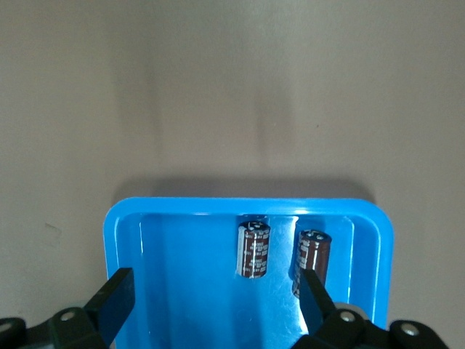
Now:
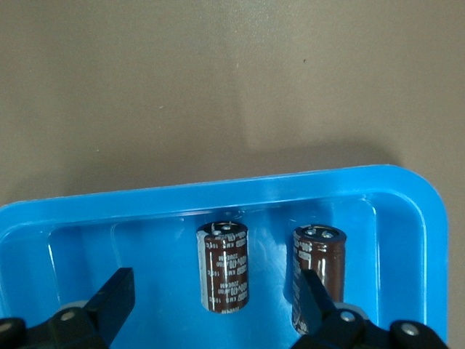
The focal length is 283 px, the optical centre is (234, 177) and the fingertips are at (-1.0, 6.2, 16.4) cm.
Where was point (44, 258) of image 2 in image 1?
[137, 232]
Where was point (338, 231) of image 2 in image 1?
[327, 235]
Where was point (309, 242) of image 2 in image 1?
[308, 240]
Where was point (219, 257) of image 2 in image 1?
[252, 243]
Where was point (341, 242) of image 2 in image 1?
[328, 242]
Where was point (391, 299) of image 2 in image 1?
[357, 282]
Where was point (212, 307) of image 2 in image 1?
[243, 273]
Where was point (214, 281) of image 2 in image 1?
[247, 258]
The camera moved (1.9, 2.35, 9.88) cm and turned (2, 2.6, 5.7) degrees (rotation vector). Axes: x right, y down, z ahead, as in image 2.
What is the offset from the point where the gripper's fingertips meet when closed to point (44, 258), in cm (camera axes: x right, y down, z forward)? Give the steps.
Match in image 1: (137, 232)
Lens distortion: small
Corrected for the turn = (137, 232) rotated by (-2, -2.6, -5.7) degrees = (128, 254)
Disparity in x = 128 - 44 = 84 px
Pixels from centre = 128 - 234 = -106 px
Depth = (focal length * move right - pixels from centre * move ahead) / disparity = (283 * 1.9 - (-106) * 9.88) / 84 = (537.7 - (-1047.28)) / 84 = 1584.98 / 84 = 18.9 cm
Right of the camera: about -12.9 cm
Down from the camera: about 5.5 cm
From the fingertips = (right, down, depth) - fingertips = (-12.9, 5.5, 18.9) - (-1.0, 6.2, 16.4) = (-11.9, -0.7, 2.5) cm
Is that point where the fingertips would close? no
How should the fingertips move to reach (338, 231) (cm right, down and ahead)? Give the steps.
Match in image 1: (327, 235)
Lens distortion: small
Corrected for the turn = (327, 235) rotated by (-2, -2.6, -5.7) degrees = (319, 236)
Disparity in x = 319 - 338 = -19 px
Pixels from centre = 319 - 234 = 85 px
Depth = (focal length * move right - pixels from centre * move ahead) / disparity = (283 * 1.9 - 85 * 9.88) / (-19) = (537.7 - 839.8) / (-19) = -302.1 / (-19) = 15.9 cm
Right of the camera = (x - centre x) * depth / focal length = (338 - 234) * 15.9 / 283 = 5.8 cm
Down from the camera = (y - centre y) * depth / focal length = (231 - 177) * 15.9 / 283 = 3.0 cm
From the fingertips = (right, down, depth) - fingertips = (5.8, 3.0, 15.9) - (-1.0, 6.2, 16.4) = (6.8, -3.2, -0.5) cm
Is that point where the fingertips would close? no
